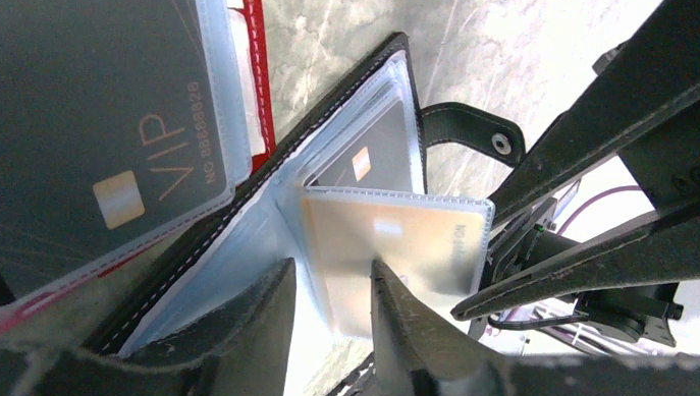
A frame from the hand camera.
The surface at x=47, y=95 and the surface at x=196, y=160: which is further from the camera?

surface at x=196, y=160

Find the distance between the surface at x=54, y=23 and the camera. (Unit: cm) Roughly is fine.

7

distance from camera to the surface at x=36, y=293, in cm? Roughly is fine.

8

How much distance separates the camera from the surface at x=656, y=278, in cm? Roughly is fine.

10

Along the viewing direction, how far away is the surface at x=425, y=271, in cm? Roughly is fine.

14

